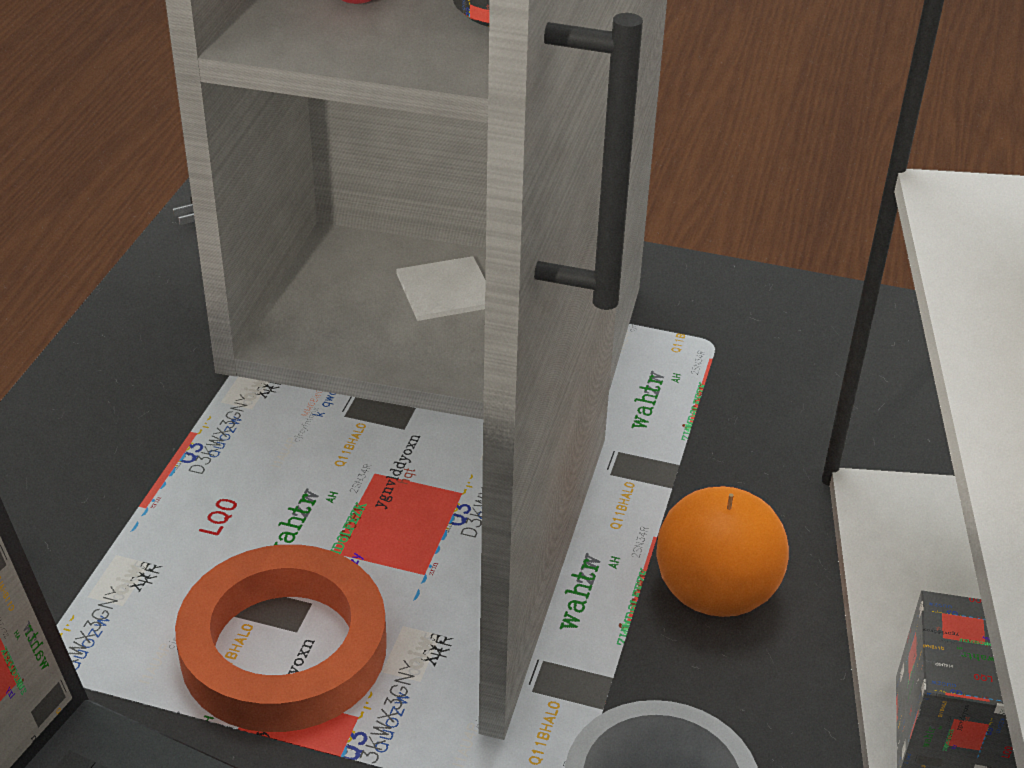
For the surface at [921, 613] and the tile at [443, 287], which is farther from the camera? Answer in a sentence.
Answer: Of the surface at [921, 613] and the tile at [443, 287], the more distant from the viewpoint is the tile at [443, 287].
Tell me the distance from the viewpoint to the surface at [128, 157]. Answer in a sentence.
Answer: From the look of it, the surface at [128, 157] is 243.5 centimetres from the camera.
In this picture, how far from the camera is the surface at [534, 387]? Answer in a sentence.
Answer: The surface at [534, 387] lies at roughly 67.9 centimetres from the camera.
Tell me the distance from the viewpoint to the surface at [506, 725]. Answer in a sentence.
Answer: The estimated depth of the surface at [506, 725] from the camera is 78.9 centimetres.
What's the camera's distance to the surface at [373, 604]? Answer in a sentence.
Answer: Along the camera's viewing axis, the surface at [373, 604] is 83.3 centimetres out.
Compute the depth of the surface at [504, 570] in camera coordinates. Answer in a sentence.
Answer: The distance between the camera and the surface at [504, 570] comes out to 70.9 centimetres.
How far does the surface at [573, 501] lie from the point of view of this shot? Answer in a sentence.
Answer: In camera coordinates, the surface at [573, 501] has a depth of 88.0 centimetres.
